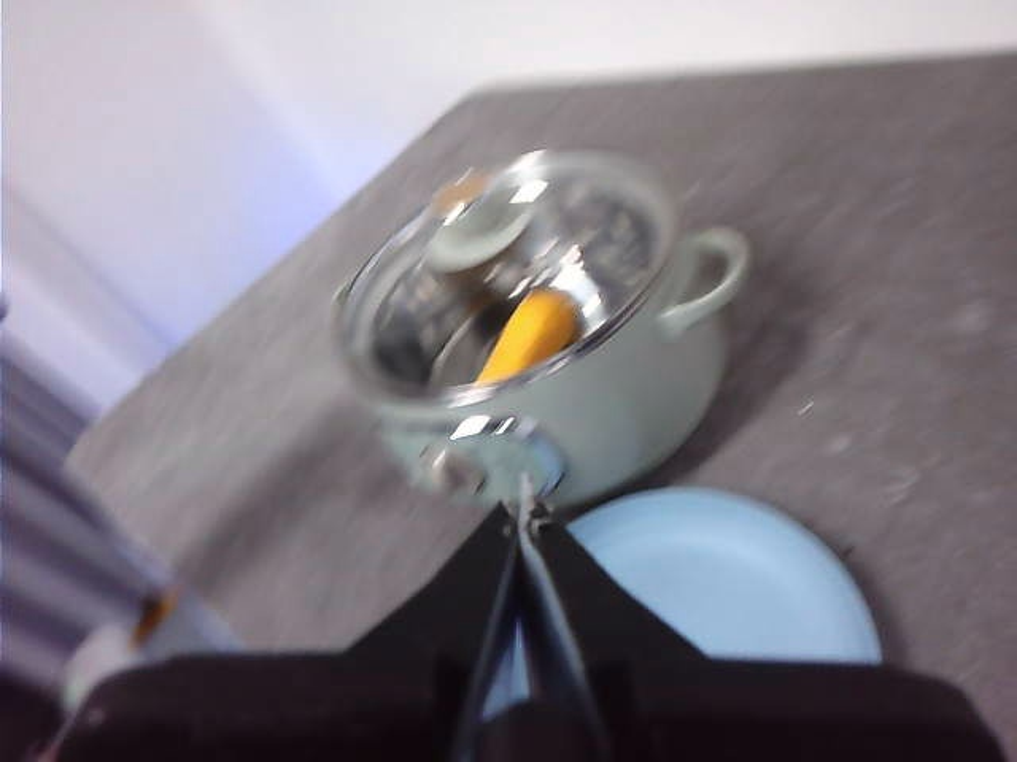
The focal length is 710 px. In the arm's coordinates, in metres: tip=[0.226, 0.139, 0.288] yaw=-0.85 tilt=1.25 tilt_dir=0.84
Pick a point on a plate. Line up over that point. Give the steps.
Plate: pixel (736, 575)
Spot straight below the gripper: below the picture
Gap right in the picture ≈ 0.037 m
Gap up in the picture ≈ 0.150 m
Picture right, in the arm's axes = (cos(yaw), sin(yaw)) = (cos(-0.85), sin(-0.85)) = (0.660, -0.751)
Picture up, in the arm's axes = (-sin(yaw), cos(yaw)) = (0.751, 0.660)
Move = gap right × picture right + gap up × picture up = 0.037 × (0.660, -0.751) + 0.150 × (0.751, 0.660) = (0.137, 0.071) m
Goal = tip + move = (0.226, 0.139) + (0.137, 0.071) = (0.363, 0.210) m
Distance to move = √(0.137² + 0.071²) = 0.154 m
Lined up already (within 0.02 m)? 0.154 ≥ 0.02, so no
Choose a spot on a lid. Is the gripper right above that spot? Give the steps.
Lid: pixel (574, 223)
Spot straight below the gripper: below the picture
Gap right in the picture ≈ -0.011 m
Gap up in the picture ≈ 0.388 m
Picture right, in the arm's axes = (cos(yaw), sin(yaw)) = (cos(-0.85), sin(-0.85)) = (0.660, -0.751)
Picture up, in the arm's axes = (-sin(yaw), cos(yaw)) = (0.751, 0.660)
Move = gap right × picture right + gap up × picture up = -0.011 × (0.660, -0.751) + 0.388 × (0.751, 0.660) = (0.284, 0.264) m
Goal = tip + move = (0.226, 0.139) + (0.284, 0.264) = (0.510, 0.403) m
Distance to move = √(0.284² + 0.264²) = 0.388 m
Lined up (within 0.02 m)? 0.388 ≥ 0.02, so no
